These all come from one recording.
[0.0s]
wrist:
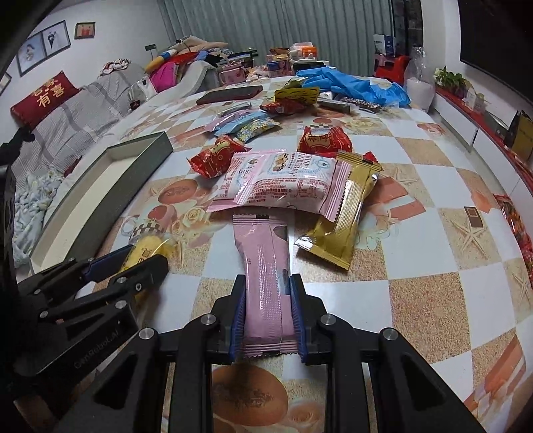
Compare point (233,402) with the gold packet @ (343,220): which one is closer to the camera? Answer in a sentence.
Of the gold packet @ (343,220) and point (233,402), the one nearer the lens is point (233,402).
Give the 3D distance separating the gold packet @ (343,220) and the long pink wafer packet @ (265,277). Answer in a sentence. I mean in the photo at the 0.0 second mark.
The estimated distance from the long pink wafer packet @ (265,277) to the gold packet @ (343,220) is 6.4 centimeters.
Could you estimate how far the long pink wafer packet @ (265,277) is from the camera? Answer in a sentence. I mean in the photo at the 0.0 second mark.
From the lens, the long pink wafer packet @ (265,277) is about 11.2 centimeters away.
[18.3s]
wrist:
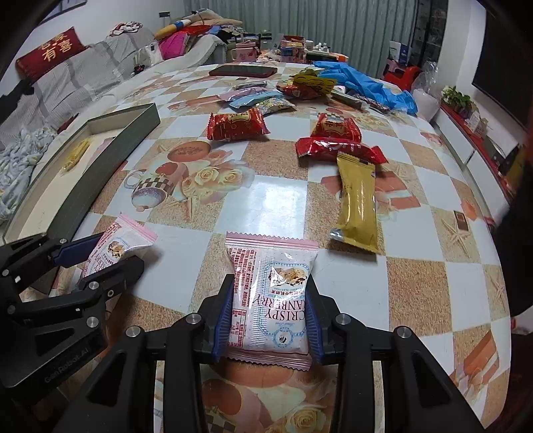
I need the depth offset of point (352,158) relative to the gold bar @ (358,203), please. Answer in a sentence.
The depth of point (352,158) minus the depth of the gold bar @ (358,203) comes out to 3.3 centimeters.
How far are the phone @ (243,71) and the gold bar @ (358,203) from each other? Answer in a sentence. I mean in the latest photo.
The straight-line distance between the phone @ (243,71) and the gold bar @ (358,203) is 43.9 centimeters.
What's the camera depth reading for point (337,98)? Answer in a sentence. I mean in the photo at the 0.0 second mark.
Point (337,98) has a depth from the camera of 29.4 centimeters.
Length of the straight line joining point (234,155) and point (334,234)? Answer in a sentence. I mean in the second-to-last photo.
Point (234,155) and point (334,234) sit about 13.4 centimeters from each other.
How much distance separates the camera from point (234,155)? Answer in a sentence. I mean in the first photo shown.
From where the picture was taken, point (234,155) is about 20.4 centimeters away.
